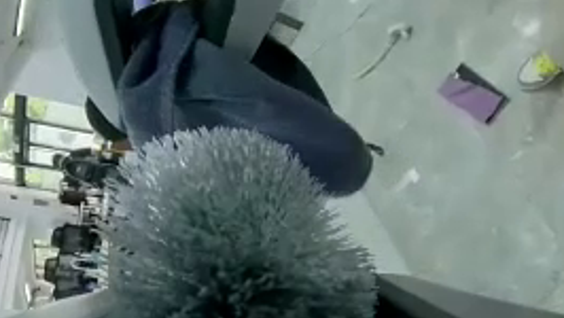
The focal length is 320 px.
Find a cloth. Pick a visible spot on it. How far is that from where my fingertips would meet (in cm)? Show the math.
Where the fingertips would meet: at (300, 267), depth ≈ 11.0 cm
Cloth: at (181, 83), depth ≈ 13.4 cm
Forward = object depth - fingertip depth = 13.4 - 11.0 = 2.4 cm
Right of the fingertips ≈ -5.0 cm
Down from the fingertips ≈ -6.9 cm
Straight-line distance = √(forward² + right² + down²) = √(2.4² + (-5.0)² + (-6.9)²) = 8.9 cm
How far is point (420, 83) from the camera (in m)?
1.329
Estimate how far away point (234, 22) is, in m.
0.139
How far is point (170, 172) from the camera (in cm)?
8.0
